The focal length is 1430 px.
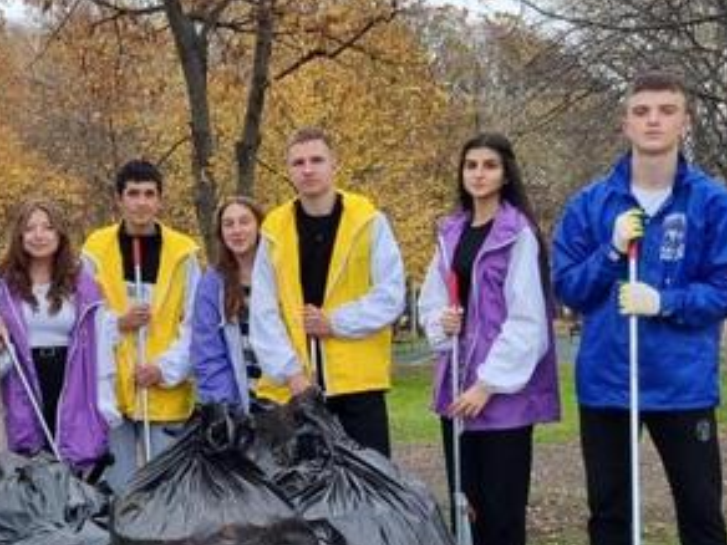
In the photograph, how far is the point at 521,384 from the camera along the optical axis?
15.4 feet

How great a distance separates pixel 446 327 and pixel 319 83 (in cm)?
1616

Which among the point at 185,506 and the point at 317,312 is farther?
the point at 317,312

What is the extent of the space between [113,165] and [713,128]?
10013mm

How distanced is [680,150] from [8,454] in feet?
8.28

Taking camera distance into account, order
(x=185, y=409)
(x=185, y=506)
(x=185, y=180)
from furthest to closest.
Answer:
(x=185, y=180)
(x=185, y=409)
(x=185, y=506)

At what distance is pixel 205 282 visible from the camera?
5267mm

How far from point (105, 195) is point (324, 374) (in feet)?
69.1

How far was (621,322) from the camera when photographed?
466 cm

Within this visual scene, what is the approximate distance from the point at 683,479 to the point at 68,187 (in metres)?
22.0

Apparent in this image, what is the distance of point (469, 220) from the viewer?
16.4 ft

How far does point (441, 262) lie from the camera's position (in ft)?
16.4

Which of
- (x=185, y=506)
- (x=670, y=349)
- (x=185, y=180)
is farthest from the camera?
(x=185, y=180)

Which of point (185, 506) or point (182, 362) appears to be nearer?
point (185, 506)

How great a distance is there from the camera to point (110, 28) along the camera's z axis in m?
13.4

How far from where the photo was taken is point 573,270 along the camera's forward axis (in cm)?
477

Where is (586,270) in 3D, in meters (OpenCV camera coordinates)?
(0.71, 0.00, 4.73)

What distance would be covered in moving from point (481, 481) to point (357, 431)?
457mm

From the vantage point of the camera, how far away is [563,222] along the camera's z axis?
487 centimetres

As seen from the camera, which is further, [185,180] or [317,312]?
[185,180]

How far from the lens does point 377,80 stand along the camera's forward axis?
15.9 metres

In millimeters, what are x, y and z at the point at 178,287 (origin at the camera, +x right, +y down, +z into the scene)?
(-708, 55, 5432)

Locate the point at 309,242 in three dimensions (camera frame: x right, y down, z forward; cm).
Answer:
(-19, -10, 502)
